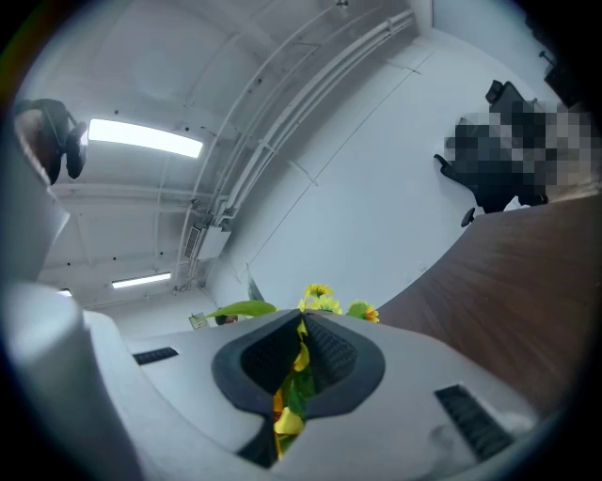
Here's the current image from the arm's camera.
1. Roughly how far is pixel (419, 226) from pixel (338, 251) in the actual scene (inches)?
around 39.7 inches
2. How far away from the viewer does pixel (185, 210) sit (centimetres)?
around 200.9 centimetres
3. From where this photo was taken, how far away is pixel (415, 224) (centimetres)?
around 131.5 centimetres
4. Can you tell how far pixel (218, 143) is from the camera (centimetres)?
around 184.8 centimetres
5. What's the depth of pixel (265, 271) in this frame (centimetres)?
around 245.4 centimetres
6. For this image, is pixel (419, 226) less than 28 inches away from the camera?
no
